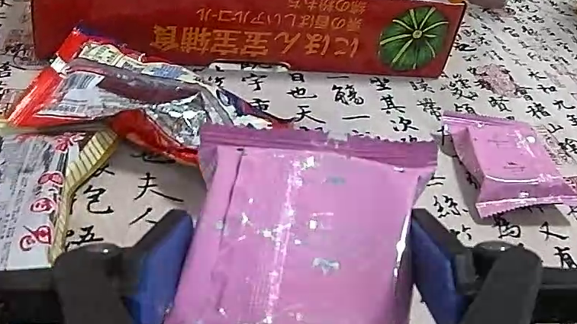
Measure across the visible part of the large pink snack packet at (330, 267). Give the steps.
Real size ~ 5.0 cm
Edge pixels: (186, 259), (408, 272)
Size in pixels = sqrt((408 - 186)**2 + (272 - 259)**2) = 222 px
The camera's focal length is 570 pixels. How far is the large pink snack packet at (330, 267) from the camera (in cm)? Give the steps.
Distance from the camera = focal length * real size / size in pixels = 570 * 5.0 / 222 = 12.8 cm
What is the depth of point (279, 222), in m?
0.133
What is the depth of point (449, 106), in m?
0.424
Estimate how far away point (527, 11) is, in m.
0.655
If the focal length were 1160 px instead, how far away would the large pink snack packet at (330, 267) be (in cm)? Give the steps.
Distance from the camera = focal length * real size / size in pixels = 1160 * 5.0 / 222 = 26.1 cm
